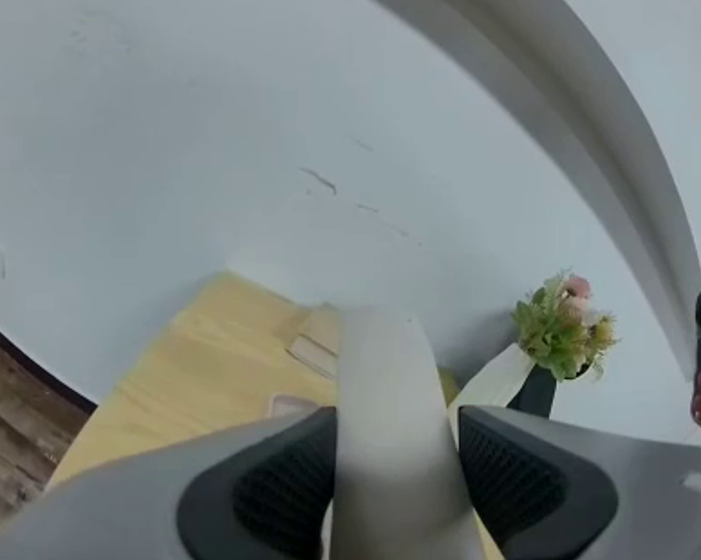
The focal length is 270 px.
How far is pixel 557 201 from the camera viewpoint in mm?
538

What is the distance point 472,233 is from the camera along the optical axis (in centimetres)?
56.0

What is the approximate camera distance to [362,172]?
0.505m

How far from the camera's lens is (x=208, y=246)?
0.539 m

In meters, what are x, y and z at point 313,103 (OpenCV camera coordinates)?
(-0.077, -0.322, 0.455)

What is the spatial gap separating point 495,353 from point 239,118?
0.830m

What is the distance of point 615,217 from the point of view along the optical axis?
557mm

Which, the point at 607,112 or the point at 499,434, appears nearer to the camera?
the point at 499,434

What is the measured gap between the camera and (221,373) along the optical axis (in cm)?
33.8

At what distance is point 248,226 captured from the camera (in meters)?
0.530

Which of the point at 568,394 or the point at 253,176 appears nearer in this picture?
the point at 253,176

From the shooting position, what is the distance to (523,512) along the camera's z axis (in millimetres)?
59

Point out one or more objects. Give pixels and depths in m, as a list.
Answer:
- handset (387, 382): 0.119 m

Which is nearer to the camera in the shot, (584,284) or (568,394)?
(584,284)

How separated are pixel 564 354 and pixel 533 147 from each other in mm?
464

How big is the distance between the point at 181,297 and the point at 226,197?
0.798ft

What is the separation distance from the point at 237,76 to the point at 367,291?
499 millimetres

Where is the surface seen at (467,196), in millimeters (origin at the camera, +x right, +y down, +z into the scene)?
(243, -181, 529)
